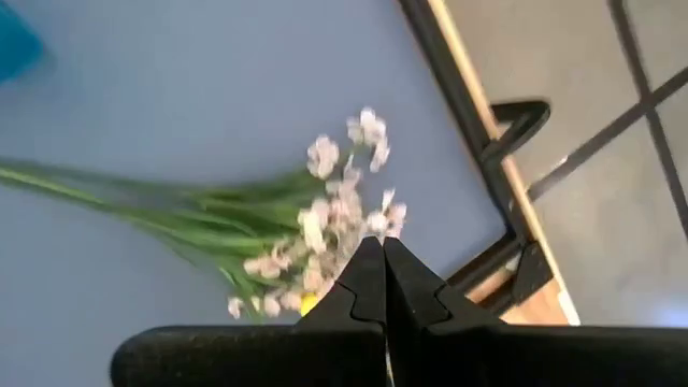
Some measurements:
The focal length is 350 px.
depth at point (69, 353) = 30.8 cm
the white flowers near (324, 230) ↔ point (324, 90) distance = 13.7 cm
camera depth of the white flowers near (324, 230) = 32.1 cm
point (70, 143) depth from viewpoint = 28.9 cm
farther one between point (320, 177) and point (474, 238) = point (474, 238)
lens-to-point (209, 115) distance = 31.5 cm
camera range to point (324, 90) = 34.0 cm
